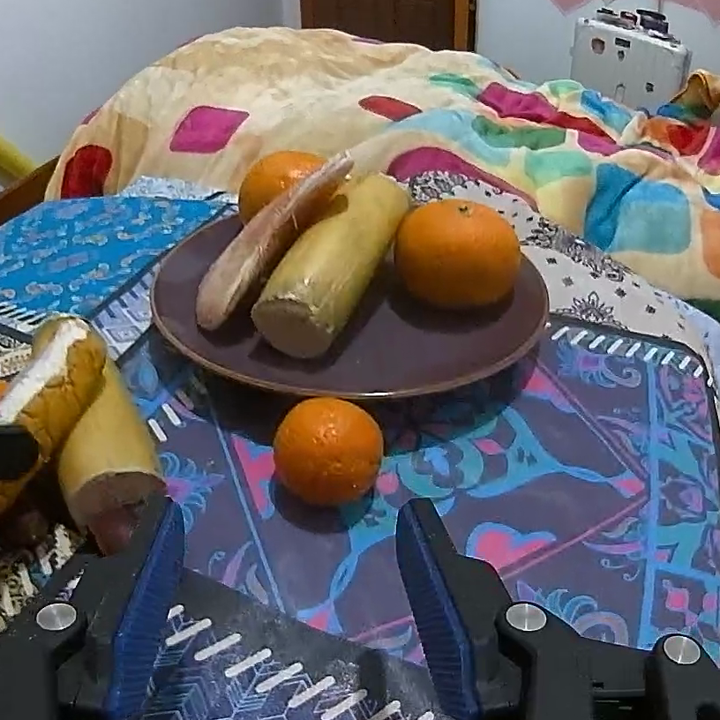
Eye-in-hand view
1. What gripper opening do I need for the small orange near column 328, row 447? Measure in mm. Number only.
36
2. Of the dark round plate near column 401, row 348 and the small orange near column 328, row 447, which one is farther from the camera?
dark round plate
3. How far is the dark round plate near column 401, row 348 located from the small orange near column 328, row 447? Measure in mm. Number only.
88
